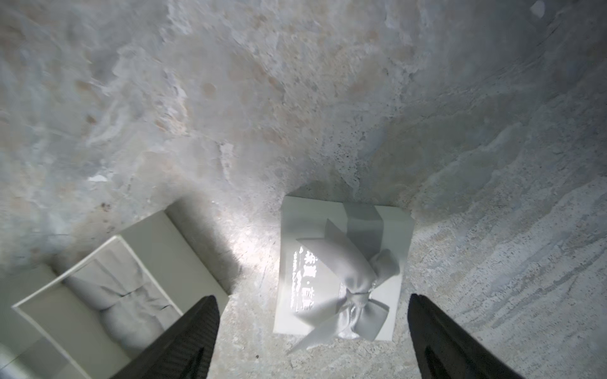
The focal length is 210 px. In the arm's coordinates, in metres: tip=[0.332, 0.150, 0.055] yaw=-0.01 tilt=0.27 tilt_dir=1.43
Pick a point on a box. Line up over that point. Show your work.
Box: at (376, 226)
Going straight down, the gripper lands at: (308, 275)
Error right in the picture ≈ 0.036 m
Error up in the picture ≈ 0.026 m
Picture right, in the arm's axes = (cos(yaw), sin(yaw)) = (cos(-0.01), sin(-0.01)) = (1.000, -0.010)
Picture up, in the arm's axes = (-sin(yaw), cos(yaw)) = (0.010, 1.000)
Move = error right · picture right + error up · picture up = 0.036 · (1.000, -0.010) + 0.026 · (0.010, 1.000) = (0.036, 0.026) m
Target = tip + move = (0.332, 0.150) + (0.036, 0.026) = (0.368, 0.176) m
Distance to move = √(0.036² + 0.026²) = 0.044 m
Already lined up (within 0.02 m)? 0.044 ≥ 0.02, so no
